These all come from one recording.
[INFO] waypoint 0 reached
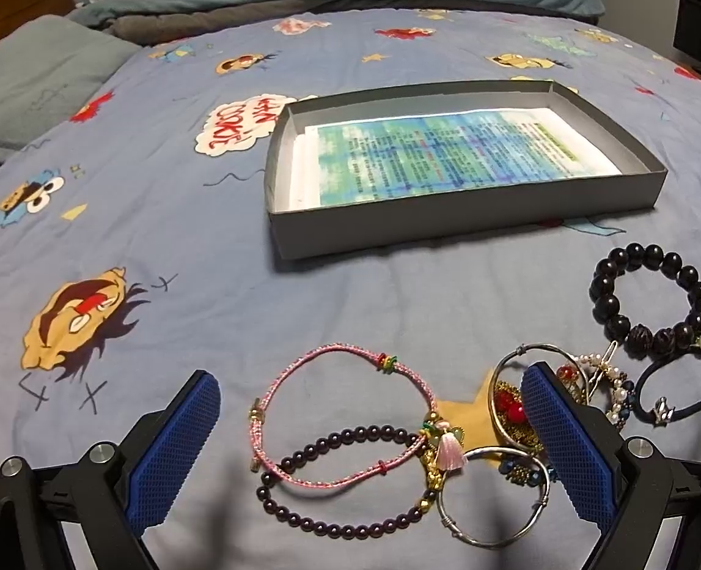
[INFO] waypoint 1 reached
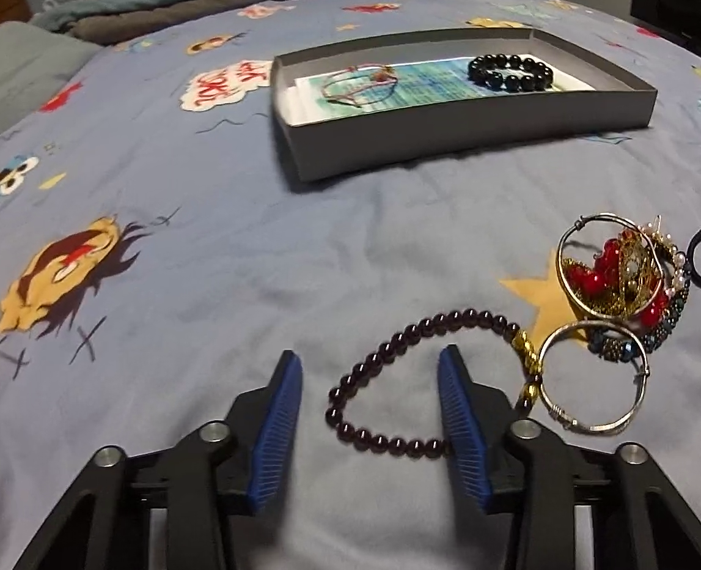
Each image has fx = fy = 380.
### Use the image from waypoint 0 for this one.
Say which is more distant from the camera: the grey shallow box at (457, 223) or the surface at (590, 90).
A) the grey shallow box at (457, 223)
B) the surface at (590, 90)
B) the surface at (590, 90)

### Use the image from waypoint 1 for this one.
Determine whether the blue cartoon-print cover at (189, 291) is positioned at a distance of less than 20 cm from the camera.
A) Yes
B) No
A) Yes

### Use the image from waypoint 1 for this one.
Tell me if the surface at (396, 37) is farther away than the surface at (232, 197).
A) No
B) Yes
B) Yes

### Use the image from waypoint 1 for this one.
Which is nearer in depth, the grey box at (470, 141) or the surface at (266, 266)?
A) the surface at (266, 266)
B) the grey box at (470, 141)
A) the surface at (266, 266)

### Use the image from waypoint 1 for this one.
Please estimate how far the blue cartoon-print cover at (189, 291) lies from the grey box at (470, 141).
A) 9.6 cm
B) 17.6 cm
B) 17.6 cm

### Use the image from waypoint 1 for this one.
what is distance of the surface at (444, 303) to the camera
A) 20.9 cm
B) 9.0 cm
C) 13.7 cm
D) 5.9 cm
C) 13.7 cm

